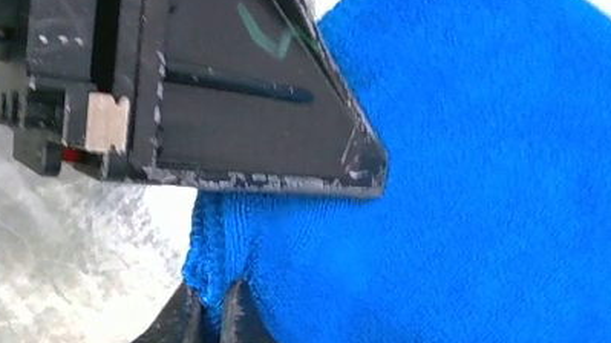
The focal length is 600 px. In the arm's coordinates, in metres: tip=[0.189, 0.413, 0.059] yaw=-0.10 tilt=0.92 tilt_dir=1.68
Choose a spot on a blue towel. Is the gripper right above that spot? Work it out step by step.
Blue towel: pixel (533, 258)
Where the gripper would land: (215, 295)
Error right in the image ≈ 0.080 m
Error up in the image ≈ 0.009 m
Image right, in the arm's axes = (cos(yaw), sin(yaw)) = (cos(-0.10), sin(-0.10)) = (0.995, -0.100)
Image up, in the arm's axes = (-sin(yaw), cos(yaw)) = (0.100, 0.995)
Move = error right × image right + error up × image up = 0.080 × (0.995, -0.100) + 0.009 × (0.100, 0.995) = (0.081, 0.001) m
Target = tip + move = (0.189, 0.413) + (0.081, 0.001) = (0.270, 0.414) m
Distance to move = √(0.081² + 0.001²) = 0.081 m
Lined up (within 0.02 m)? 0.081 ≥ 0.02, so no
